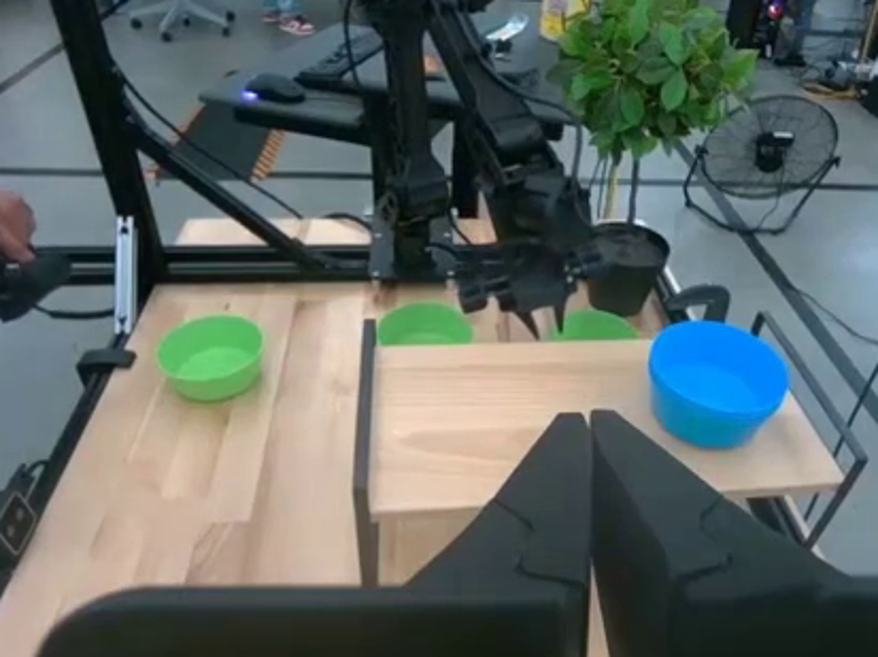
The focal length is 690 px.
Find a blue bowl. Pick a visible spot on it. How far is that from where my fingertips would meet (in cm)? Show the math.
Where the fingertips would meet: pixel (590, 440), depth ≈ 10.9 cm
Blue bowl: pixel (719, 379), depth ≈ 62.6 cm
Ahead = object depth - fingertip depth = 62.6 - 10.9 = 51.7 cm
Right of the fingertips ≈ 16.8 cm
Down from the fingertips ≈ 3.3 cm
Straight-line distance = sqrt(ahead^2 + right^2 + down^2) = sqrt(51.7^2 + 16.8^2 + 3.3^2) = 54.5 cm
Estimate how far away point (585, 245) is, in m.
0.773
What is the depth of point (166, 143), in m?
0.852
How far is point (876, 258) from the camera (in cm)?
281.5
